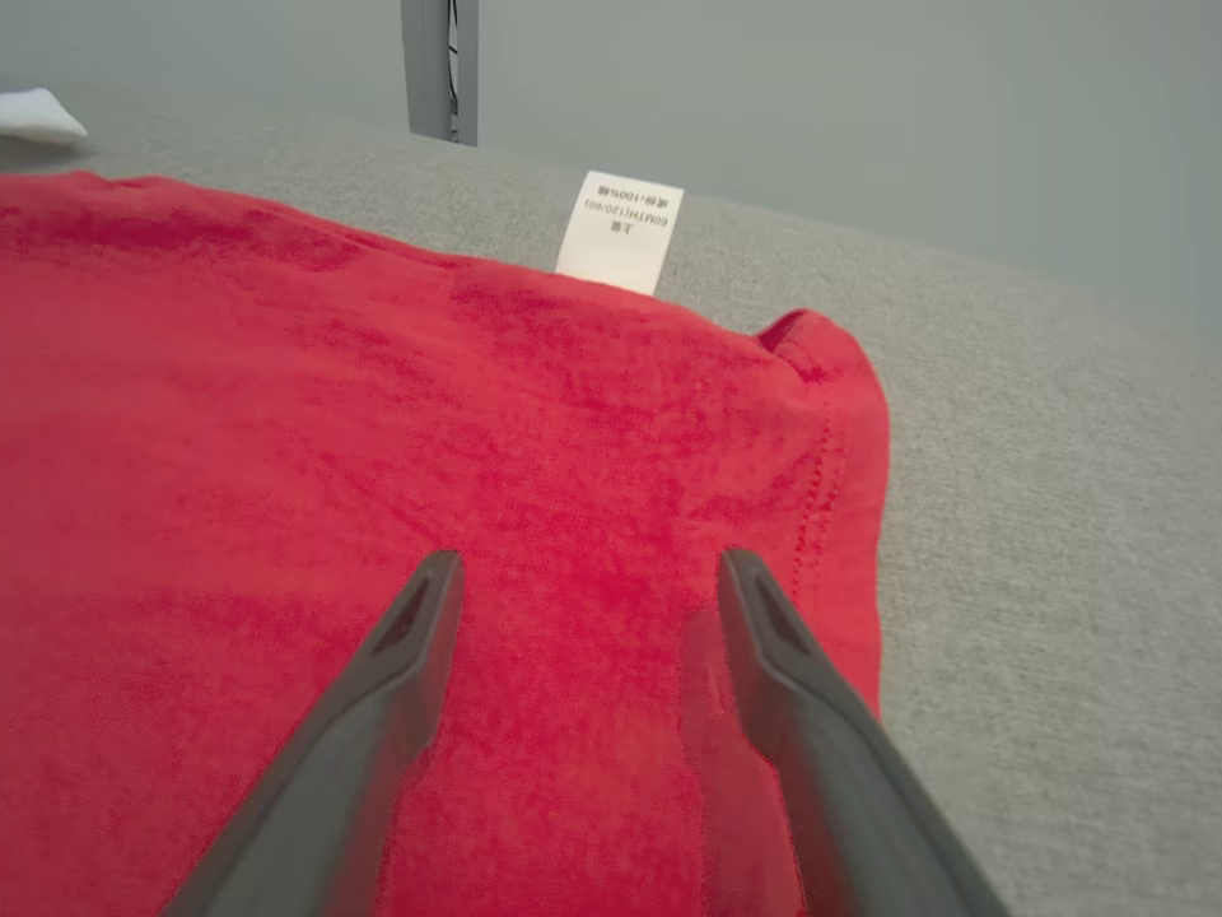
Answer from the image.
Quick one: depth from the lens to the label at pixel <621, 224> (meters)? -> The depth is 0.155 meters.
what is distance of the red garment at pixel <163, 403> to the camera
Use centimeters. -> It's about 13.0 centimeters away.
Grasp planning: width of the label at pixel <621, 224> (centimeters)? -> It's about 2.5 centimeters across.
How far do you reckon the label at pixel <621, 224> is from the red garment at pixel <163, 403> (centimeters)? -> 11.2 centimeters
